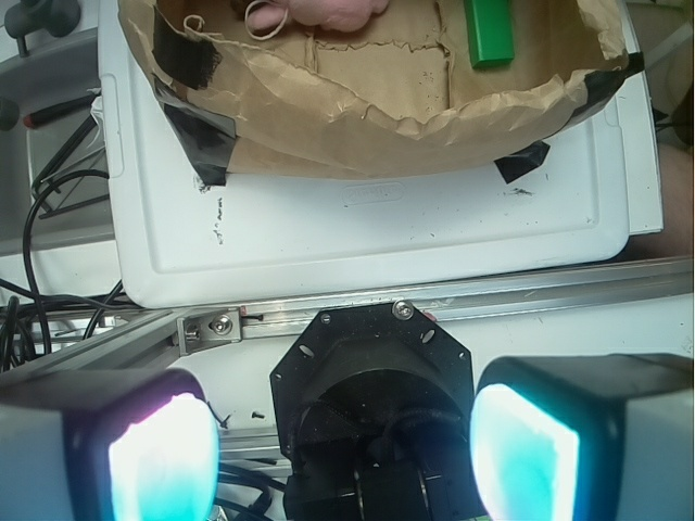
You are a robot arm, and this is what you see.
Q: Depth of the spot at (214,191) from the viewer in inches? Return JSON.
A: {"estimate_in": 11}
Q: How far is the metal rail at (291,316) from where the picture was taken in inches? Return JSON.
A: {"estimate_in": 11}
Q: What's the camera depth reading for the spot at (444,295) in inches? Return JSON.
A: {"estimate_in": 11}
Q: distance camera the spot at (465,334)
Report lengths in inches. Return JSON.
A: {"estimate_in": 11}
Q: Need depth of the spot at (393,33) from the camera. Report lengths in inches. Return JSON.
A: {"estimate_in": 11}
